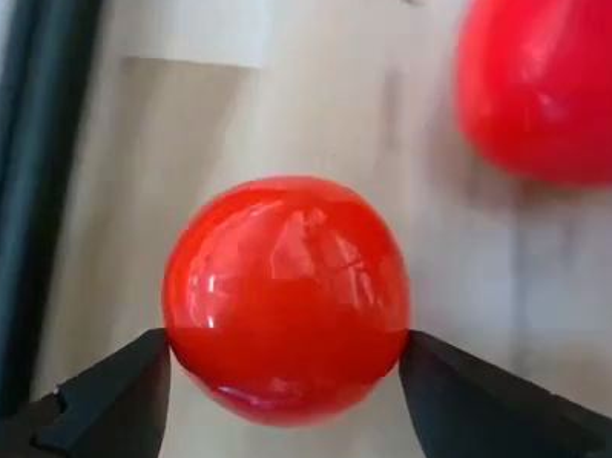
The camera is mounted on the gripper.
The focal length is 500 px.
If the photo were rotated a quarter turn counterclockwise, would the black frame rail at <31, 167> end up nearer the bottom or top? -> bottom
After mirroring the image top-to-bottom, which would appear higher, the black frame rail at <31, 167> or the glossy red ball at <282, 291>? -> the glossy red ball
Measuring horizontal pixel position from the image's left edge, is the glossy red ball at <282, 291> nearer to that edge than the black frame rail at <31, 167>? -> no
